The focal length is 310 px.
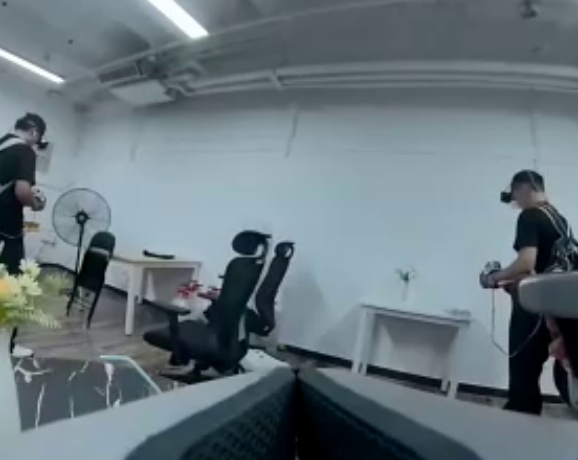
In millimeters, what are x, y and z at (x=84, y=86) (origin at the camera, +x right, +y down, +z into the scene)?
(-3473, -2406, 4522)

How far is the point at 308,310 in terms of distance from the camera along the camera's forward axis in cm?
324.8

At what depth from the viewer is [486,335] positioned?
2547 mm

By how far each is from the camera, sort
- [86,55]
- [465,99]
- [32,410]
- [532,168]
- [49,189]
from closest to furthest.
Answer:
[32,410]
[532,168]
[465,99]
[86,55]
[49,189]

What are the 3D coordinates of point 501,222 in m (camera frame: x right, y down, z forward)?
(1.953, -0.052, 2.592)

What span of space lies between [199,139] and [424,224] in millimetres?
3007

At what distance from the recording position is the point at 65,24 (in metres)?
3.183

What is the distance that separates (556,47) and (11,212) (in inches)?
192.43

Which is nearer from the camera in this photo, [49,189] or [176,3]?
[176,3]

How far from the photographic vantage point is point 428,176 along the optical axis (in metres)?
2.903

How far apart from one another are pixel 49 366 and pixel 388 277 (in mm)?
2776

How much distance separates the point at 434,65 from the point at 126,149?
14.825 feet

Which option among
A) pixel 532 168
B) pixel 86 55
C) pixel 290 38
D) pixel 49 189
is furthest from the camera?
pixel 49 189

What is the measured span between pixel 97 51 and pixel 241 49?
2278 mm

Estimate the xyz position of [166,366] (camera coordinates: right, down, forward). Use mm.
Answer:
(-988, 1119, 2376)

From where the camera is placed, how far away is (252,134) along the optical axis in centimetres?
374.8

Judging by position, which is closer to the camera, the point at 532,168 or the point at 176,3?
the point at 176,3

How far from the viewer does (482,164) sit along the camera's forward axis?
270.7 cm

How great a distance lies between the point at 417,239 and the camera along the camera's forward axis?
288.7 cm

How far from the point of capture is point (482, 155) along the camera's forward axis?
271.1 centimetres

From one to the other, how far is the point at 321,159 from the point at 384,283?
145.5cm

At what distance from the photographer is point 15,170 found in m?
1.720

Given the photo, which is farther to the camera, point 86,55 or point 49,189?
point 49,189
